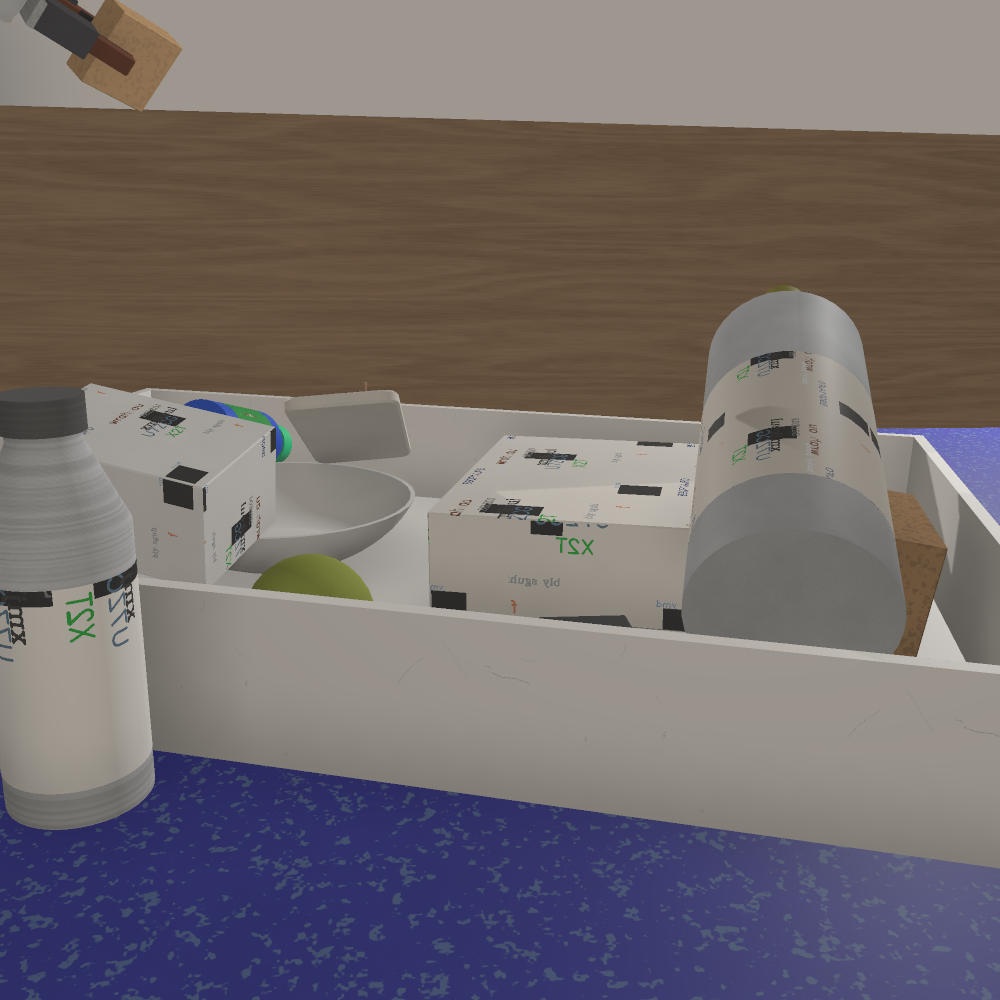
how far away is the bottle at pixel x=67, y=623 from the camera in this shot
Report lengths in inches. Around 14.0in.
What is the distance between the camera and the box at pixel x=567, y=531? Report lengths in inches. Around 21.4in.
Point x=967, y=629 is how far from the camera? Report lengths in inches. Around 20.7in.
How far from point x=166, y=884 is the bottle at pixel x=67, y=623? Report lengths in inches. Around 3.8in.
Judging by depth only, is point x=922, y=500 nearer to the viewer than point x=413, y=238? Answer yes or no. Yes.
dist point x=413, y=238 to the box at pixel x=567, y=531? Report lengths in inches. Around 26.4in.
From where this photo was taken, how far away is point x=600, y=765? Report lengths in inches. Around 15.2in.
